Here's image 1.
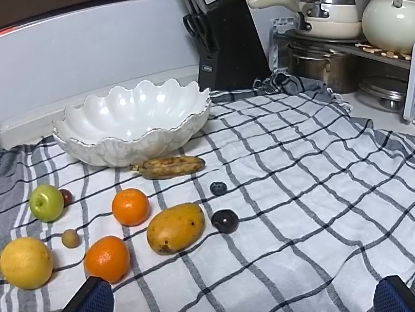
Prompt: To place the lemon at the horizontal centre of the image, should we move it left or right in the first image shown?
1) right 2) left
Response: 1

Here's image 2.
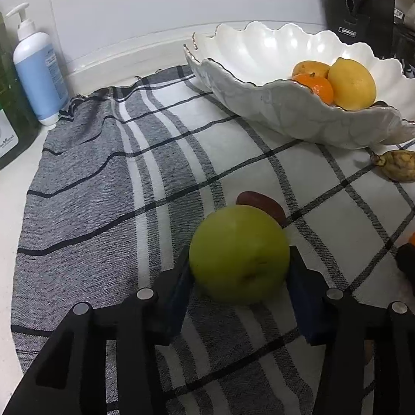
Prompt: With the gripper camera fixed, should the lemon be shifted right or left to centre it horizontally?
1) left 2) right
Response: 1

